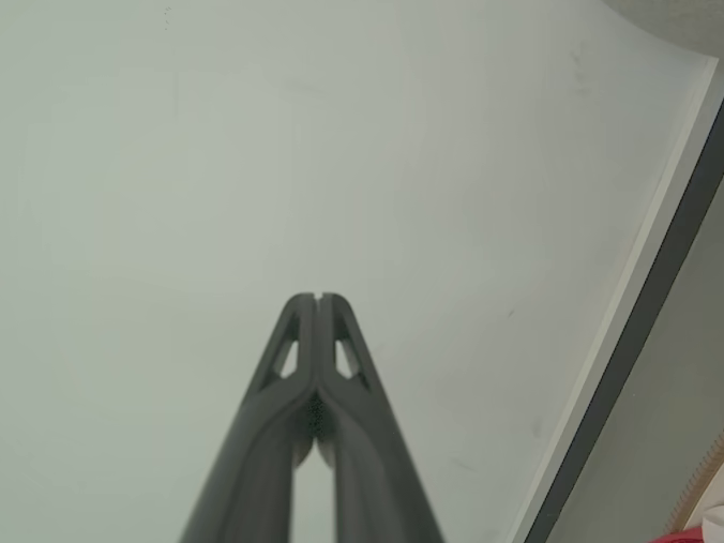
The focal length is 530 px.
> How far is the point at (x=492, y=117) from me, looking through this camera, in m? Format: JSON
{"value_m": 0.555}
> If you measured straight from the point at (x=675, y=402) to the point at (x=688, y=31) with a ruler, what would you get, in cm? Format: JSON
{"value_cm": 51.2}
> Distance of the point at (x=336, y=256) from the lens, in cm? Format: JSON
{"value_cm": 61.0}
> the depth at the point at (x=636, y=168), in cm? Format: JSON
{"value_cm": 60.7}
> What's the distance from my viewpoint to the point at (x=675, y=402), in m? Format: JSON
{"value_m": 0.671}
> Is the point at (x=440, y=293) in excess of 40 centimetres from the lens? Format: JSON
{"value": true}
